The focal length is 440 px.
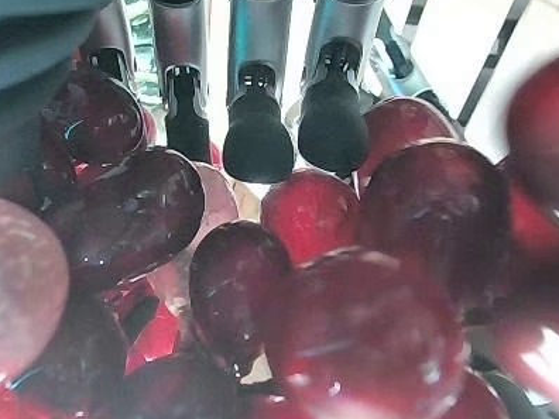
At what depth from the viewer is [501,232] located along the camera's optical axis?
0.278 feet

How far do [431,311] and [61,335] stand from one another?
5.7 cm

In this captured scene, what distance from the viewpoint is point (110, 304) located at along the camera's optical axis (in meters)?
0.077

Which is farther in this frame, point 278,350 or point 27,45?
point 278,350

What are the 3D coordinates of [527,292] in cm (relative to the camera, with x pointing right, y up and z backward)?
(4.2, -1.4, -8.4)

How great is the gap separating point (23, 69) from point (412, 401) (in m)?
0.072

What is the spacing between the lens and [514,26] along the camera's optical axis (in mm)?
389

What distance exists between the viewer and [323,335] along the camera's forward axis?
0.231 ft

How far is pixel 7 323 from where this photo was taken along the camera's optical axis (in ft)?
0.192

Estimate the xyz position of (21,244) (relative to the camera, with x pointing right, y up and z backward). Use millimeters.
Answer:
(-36, -5, -59)

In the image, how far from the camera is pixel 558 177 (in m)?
0.076

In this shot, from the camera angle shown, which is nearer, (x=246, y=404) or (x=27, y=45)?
(x=27, y=45)

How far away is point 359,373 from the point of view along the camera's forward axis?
0.229 ft

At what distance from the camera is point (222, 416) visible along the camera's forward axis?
0.238 ft

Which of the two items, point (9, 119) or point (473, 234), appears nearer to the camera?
point (9, 119)

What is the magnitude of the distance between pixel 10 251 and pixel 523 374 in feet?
0.266

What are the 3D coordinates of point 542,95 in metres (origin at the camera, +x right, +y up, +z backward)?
(0.040, 0.018, -0.075)

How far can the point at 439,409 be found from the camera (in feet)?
0.226

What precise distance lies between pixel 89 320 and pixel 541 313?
0.243 ft

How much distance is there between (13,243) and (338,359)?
0.164ft

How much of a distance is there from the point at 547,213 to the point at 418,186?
0.020 meters
